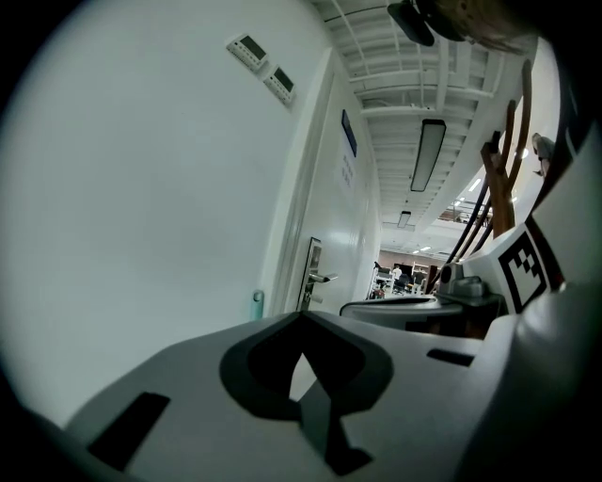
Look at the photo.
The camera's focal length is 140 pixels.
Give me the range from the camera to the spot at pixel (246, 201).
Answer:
25.1 centimeters.
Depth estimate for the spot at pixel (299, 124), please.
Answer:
32.5 centimeters.
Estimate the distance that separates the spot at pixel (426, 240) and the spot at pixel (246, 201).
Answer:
634.4 centimeters.
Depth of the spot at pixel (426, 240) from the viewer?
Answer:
437.5 centimeters.
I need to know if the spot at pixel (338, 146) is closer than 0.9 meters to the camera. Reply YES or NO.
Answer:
YES.
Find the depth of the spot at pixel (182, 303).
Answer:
17.0 centimeters.
